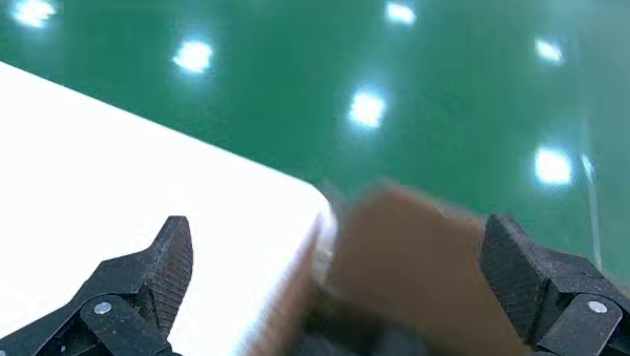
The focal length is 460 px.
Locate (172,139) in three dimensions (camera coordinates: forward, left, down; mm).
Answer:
(567, 176, -47)

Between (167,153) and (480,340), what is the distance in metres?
0.399

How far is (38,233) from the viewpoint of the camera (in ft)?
1.550

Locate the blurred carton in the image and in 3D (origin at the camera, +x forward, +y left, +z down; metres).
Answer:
(407, 264), at (0.356, -0.072, 0.068)

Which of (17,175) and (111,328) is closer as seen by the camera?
(111,328)

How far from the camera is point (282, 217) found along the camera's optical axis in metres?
0.519

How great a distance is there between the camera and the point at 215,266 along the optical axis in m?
0.474

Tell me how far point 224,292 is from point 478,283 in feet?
0.810

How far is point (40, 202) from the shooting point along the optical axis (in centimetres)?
49.3

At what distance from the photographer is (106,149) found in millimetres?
546

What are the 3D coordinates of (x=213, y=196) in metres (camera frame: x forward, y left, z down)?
(0.525, 0.117, 0.022)

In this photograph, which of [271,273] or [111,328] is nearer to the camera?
[111,328]

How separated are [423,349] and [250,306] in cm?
17.2

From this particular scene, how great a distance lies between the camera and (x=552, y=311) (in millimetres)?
107

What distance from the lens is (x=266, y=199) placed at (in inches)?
20.89

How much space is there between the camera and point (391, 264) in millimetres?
363

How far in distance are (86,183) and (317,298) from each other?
298 millimetres

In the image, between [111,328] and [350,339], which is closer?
[111,328]
